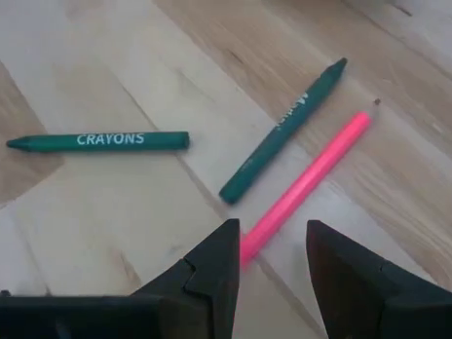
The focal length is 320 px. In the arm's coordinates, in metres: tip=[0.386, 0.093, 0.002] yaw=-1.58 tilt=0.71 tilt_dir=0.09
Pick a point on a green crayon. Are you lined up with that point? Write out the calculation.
Green crayon: at (311, 100)
Going straight down, the gripper lands at: (273, 239)
Gap right in the picture: about 0.017 m
Gap up in the picture: about 0.061 m
Picture right, in the arm's axes = (cos(yaw), sin(yaw)) = (cos(-1.58), sin(-1.58)) = (-0.009, -1.000)
Picture up, in the arm's axes = (-sin(yaw), cos(yaw)) = (1.000, -0.009)
Move = gap right * picture right + gap up * picture up = 0.017 * (-0.009, -1.000) + 0.061 * (1.000, -0.009) = (0.061, -0.018) m
Target = tip + move = (0.386, 0.093) + (0.061, -0.018) = (0.447, 0.075) m
Distance to move = sqrt(0.061^2 + (-0.018)^2) = 0.064 m
Lined up (within 0.02 m)? 0.064 >= 0.02, so no
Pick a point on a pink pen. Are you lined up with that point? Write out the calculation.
Pink pen: at (291, 200)
Going straight down, the gripper lands at: (273, 239)
Gap right in the picture: about 0.007 m
Gap up in the picture: about 0.015 m
Picture right, in the arm's axes = (cos(yaw), sin(yaw)) = (cos(-1.58), sin(-1.58)) = (-0.009, -1.000)
Picture up, in the arm's axes = (-sin(yaw), cos(yaw)) = (1.000, -0.009)
Move = gap right * picture right + gap up * picture up = 0.007 * (-0.009, -1.000) + 0.015 * (1.000, -0.009) = (0.015, -0.007) m
Target = tip + move = (0.386, 0.093) + (0.015, -0.007) = (0.401, 0.086) m
Distance to move = sqrt(0.015^2 + (-0.007)^2) = 0.017 m
Lined up (within 0.02 m)? 0.017 < 0.02, so yes
